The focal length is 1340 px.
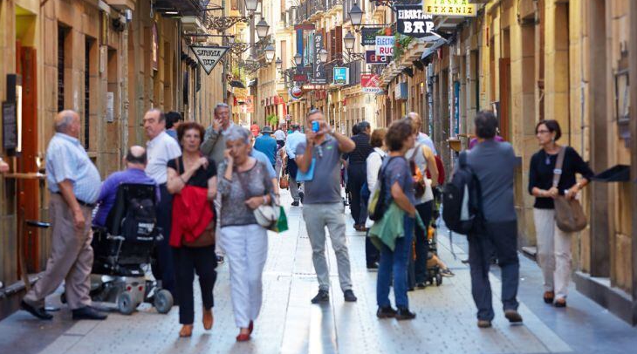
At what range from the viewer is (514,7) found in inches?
772

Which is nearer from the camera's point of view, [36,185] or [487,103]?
[36,185]

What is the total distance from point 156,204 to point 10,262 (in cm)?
150

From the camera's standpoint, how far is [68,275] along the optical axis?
38.9 ft

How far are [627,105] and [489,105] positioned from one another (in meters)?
10.5

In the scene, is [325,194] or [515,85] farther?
[515,85]

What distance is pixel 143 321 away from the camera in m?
11.7

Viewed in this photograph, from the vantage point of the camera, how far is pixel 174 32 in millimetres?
30634

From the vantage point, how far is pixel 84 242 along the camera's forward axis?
11834mm

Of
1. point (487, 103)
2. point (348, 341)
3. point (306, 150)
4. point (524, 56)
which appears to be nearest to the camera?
point (348, 341)

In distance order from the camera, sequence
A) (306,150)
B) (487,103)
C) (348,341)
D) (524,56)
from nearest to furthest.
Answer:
(348,341)
(306,150)
(524,56)
(487,103)

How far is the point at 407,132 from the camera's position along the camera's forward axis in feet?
38.3

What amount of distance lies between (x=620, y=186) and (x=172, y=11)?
1718cm

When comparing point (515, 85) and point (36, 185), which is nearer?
point (36, 185)

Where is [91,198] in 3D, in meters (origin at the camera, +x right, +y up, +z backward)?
(-1.98, -0.19, -11.71)

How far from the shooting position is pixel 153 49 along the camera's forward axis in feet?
83.6

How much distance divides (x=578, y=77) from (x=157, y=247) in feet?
16.3

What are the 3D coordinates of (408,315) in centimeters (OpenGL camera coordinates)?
(79, -120, -1167)

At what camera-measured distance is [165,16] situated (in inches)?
1111

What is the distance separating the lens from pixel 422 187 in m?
13.3

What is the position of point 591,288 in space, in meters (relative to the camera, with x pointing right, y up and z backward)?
(2.62, -1.07, -12.89)

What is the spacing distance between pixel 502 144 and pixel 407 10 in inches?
729

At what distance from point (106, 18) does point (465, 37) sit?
9.27 metres
